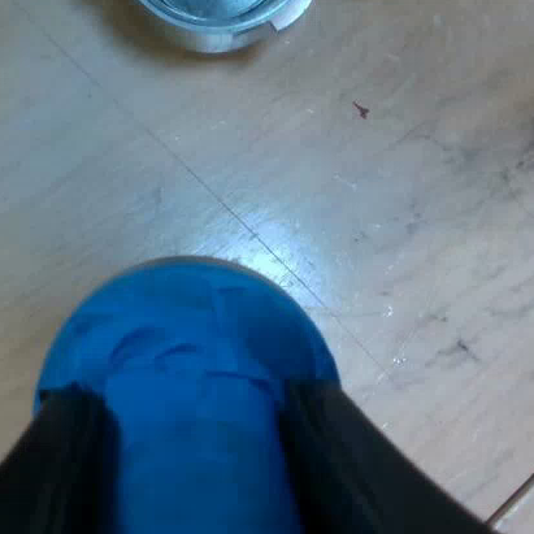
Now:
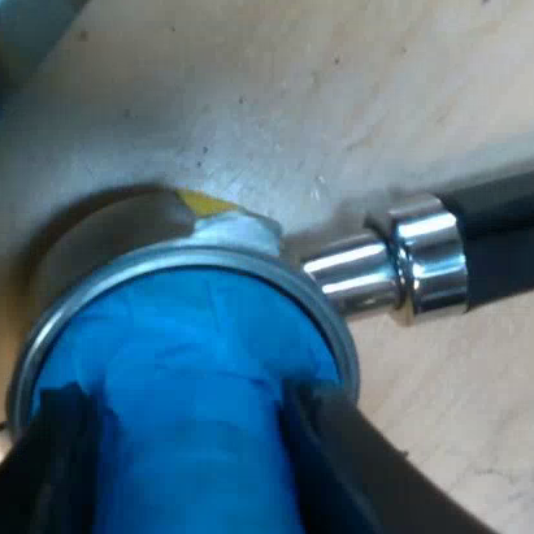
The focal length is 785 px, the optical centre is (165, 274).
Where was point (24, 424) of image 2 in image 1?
on the gripper
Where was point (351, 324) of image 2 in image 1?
[337, 10]
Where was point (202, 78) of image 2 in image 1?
out of view
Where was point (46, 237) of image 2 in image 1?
out of view
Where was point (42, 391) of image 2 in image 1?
on the gripper
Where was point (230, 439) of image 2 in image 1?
moved
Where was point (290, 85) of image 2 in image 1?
out of view
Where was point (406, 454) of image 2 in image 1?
[366, 111]
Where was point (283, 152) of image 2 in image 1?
out of view
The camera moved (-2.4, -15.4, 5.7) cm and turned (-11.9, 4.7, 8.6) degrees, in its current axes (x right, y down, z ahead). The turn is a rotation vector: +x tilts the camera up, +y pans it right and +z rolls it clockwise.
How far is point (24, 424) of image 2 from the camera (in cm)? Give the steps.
Same point in image 1: it moves with the camera, so can't triangulate
Depth by eye ≈ 12.6 cm
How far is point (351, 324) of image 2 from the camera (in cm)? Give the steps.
Same point in image 1: (337, 10)
Lens distortion: small
With the camera's turn undone = (337, 10) rotated by (11.9, -4.7, -8.6) degrees = (227, -204)
Parallax in y = -204 - 324 = -528 px
Pixels from centre = -204 - 274 = -478 px
Depth = (focal length · move down - pixels from centre · move ahead) / parallax = (785 · (-15.4) - (-478) · 5.7) / (-528) = (-12089 - (-2724.6)) / (-528) = -9364.4 / (-528) = 17.7 cm
